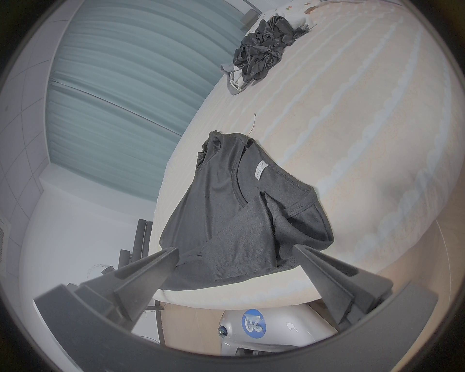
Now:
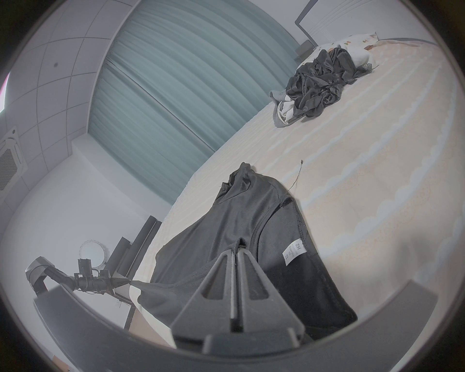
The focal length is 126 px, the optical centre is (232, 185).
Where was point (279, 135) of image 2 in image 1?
[236, 101]
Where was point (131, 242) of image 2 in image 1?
[131, 251]
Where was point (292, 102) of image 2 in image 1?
[240, 70]
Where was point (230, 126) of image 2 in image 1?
[191, 107]
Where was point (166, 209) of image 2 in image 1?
[152, 206]
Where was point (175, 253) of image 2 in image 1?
[176, 227]
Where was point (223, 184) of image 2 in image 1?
[199, 153]
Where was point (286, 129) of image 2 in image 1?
[241, 94]
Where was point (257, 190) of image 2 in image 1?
[227, 144]
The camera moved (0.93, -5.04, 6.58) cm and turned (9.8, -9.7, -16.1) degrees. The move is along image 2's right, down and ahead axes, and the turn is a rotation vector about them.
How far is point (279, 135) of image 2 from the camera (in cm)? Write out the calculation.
In image 1: (236, 101)
Lens distortion: too large to triangulate
Depth by eye ~ 37.0 cm
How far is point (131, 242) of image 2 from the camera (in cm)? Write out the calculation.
In image 1: (131, 251)
Lens distortion: too large to triangulate
Depth by eye ~ 171.0 cm
